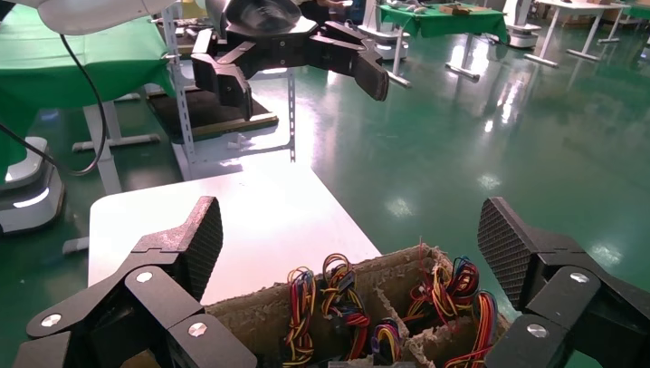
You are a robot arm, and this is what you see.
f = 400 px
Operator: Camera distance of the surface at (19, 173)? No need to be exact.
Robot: 1.6 m or so.
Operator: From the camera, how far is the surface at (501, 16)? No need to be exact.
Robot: Its depth is about 3.7 m.
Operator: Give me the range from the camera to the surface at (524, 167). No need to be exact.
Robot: I'd estimate 2.6 m.
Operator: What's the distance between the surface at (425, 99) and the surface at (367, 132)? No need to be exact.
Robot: Around 0.9 m, point to point.
